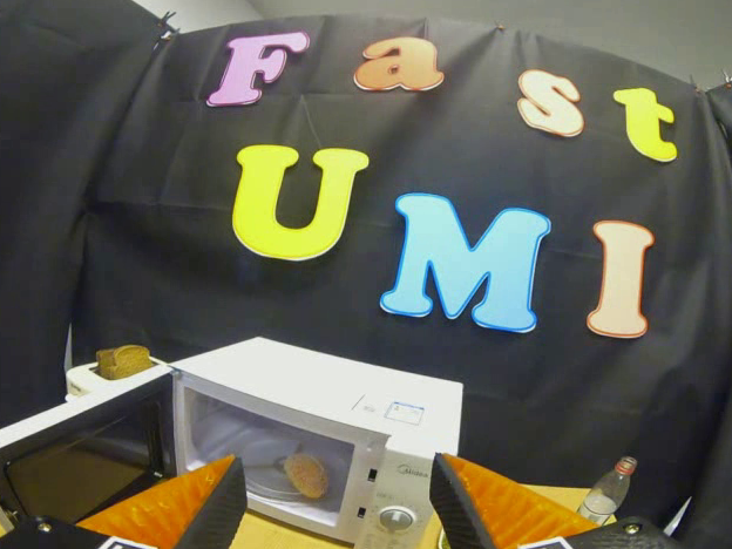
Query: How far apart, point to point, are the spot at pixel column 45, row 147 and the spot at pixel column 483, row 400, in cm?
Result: approx. 137.9 cm
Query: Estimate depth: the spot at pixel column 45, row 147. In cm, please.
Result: approx. 72.1 cm
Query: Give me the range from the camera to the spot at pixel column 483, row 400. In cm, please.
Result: approx. 72.1 cm
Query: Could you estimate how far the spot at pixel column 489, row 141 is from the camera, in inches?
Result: approx. 31.1 in
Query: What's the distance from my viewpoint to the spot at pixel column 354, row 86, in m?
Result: approx. 0.863 m
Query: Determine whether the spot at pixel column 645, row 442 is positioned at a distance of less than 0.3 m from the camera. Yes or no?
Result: no
